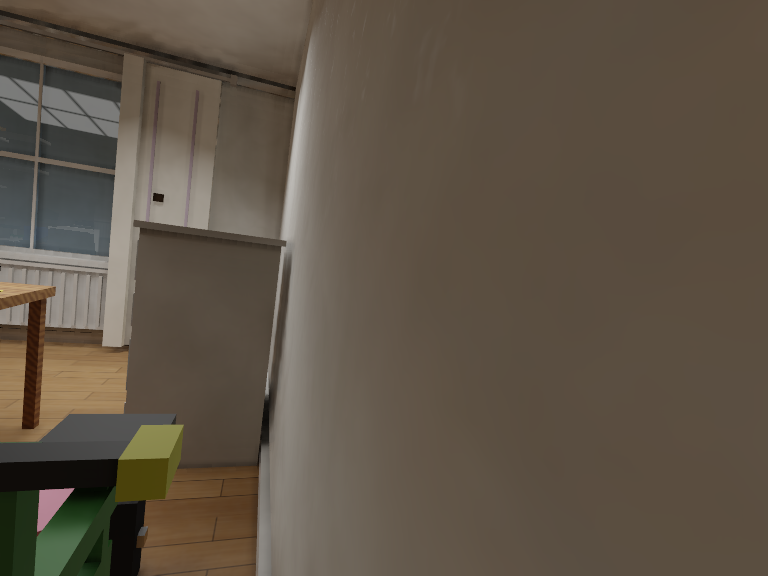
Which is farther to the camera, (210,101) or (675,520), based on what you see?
(210,101)

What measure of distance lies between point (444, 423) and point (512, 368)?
3.18 inches

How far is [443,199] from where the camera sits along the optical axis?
28.5 centimetres

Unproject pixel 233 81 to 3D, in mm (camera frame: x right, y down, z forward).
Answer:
(-1343, -1843, 3366)

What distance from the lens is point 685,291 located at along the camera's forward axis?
0.380 ft

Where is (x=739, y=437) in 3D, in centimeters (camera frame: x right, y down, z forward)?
(9.4, 3.9, 10.0)

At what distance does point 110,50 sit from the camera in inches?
121.61

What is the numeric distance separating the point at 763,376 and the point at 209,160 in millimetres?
3859

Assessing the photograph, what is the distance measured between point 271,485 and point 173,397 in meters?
0.640

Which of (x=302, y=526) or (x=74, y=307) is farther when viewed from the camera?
(x=74, y=307)

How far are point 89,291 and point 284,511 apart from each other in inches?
125.37

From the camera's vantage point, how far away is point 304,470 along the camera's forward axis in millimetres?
779

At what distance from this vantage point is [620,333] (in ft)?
0.443

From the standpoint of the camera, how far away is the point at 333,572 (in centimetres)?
47.7

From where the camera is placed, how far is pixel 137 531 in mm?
1175

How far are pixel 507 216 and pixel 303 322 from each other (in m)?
0.920

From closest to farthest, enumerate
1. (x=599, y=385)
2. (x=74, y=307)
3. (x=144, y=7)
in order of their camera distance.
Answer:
1. (x=599, y=385)
2. (x=144, y=7)
3. (x=74, y=307)

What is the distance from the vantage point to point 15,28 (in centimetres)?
291.3

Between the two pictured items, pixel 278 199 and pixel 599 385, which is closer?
pixel 599 385

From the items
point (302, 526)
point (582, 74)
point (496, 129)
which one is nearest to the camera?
point (582, 74)

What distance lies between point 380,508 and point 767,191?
0.349 meters

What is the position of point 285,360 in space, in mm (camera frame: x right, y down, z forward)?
(-398, 293, 1525)

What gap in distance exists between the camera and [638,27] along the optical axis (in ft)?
0.462
